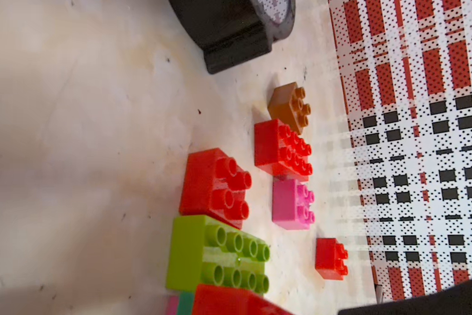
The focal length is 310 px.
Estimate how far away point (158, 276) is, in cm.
14.2
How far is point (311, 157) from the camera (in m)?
0.347
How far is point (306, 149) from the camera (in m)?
0.262
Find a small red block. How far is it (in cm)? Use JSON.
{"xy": [217, 182], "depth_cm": 15.6}
